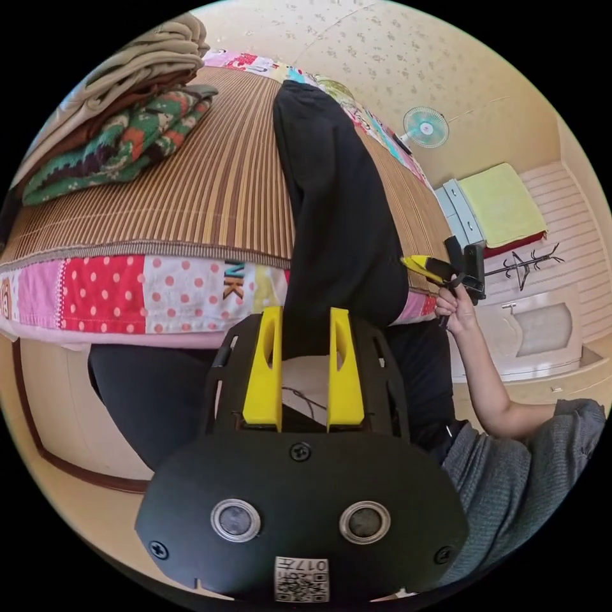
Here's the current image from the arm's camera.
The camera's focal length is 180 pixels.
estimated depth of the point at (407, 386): 432mm.
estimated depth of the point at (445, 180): 1415mm.
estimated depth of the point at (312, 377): 905mm.
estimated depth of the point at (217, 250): 161mm.
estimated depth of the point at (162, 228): 131mm.
